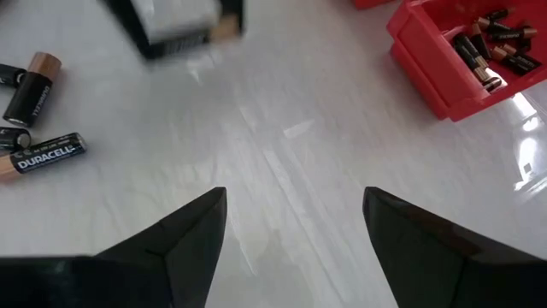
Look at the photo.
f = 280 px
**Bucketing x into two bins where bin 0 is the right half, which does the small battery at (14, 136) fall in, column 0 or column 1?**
column 1

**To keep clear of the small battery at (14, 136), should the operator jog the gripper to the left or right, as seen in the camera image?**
right

